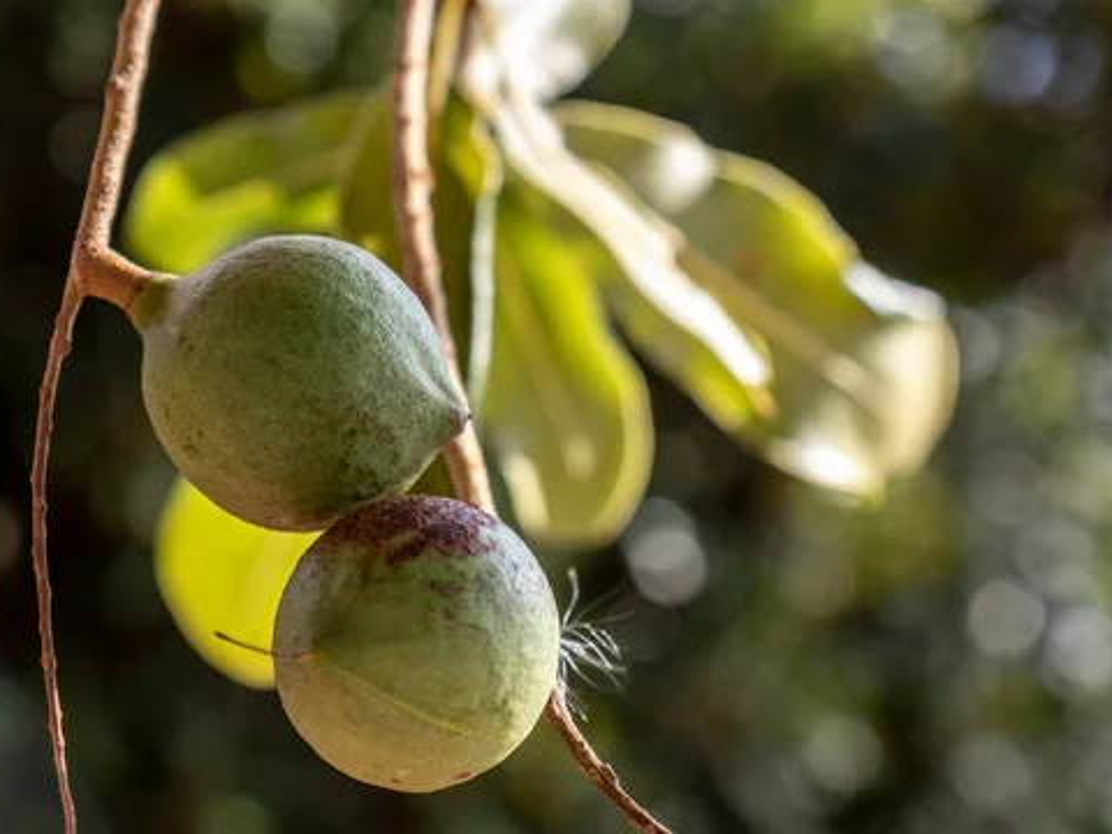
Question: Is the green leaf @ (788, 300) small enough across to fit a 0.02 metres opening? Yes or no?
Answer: no

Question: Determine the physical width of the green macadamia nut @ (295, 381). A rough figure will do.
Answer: approximately 0.03 metres

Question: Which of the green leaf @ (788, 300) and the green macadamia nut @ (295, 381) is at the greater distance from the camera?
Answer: the green leaf

